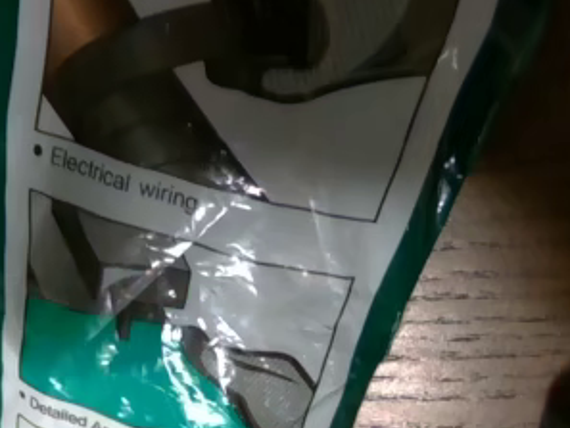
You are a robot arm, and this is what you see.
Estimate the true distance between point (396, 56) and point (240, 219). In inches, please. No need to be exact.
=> It's about 1 in.
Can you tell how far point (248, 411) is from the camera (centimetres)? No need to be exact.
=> It's roughly 10 cm from the lens.
